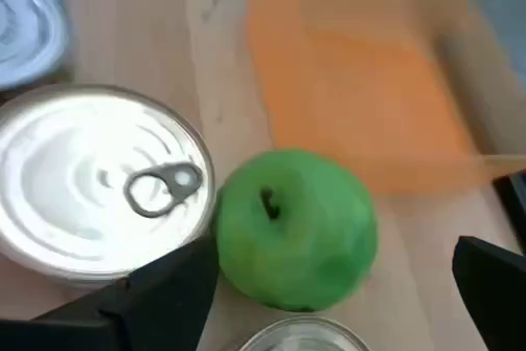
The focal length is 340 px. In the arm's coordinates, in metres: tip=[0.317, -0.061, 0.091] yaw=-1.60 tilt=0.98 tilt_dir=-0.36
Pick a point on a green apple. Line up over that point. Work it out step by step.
Green apple: at (295, 243)
Spot straight below the gripper: (294, 273)
Error right in the image ≈ -0.001 m
Error up in the image ≈ 0.011 m
Image right, in the arm's axes = (cos(yaw), sin(yaw)) = (cos(-1.60), sin(-1.60)) = (-0.029, -1.000)
Image up, in the arm's axes = (-sin(yaw), cos(yaw)) = (1.000, -0.029)
Move = error right × image right + error up × image up = -0.001 × (-0.029, -1.000) + 0.011 × (1.000, -0.029) = (0.011, 0.001) m
New position = tip + move = (0.317, -0.061) + (0.011, 0.001) = (0.328, -0.060) m
Length of the move = √(0.011² + 0.001²) = 0.011 m
Lined up before the move (within 0.02 m)? 0.011 < 0.02, so yes
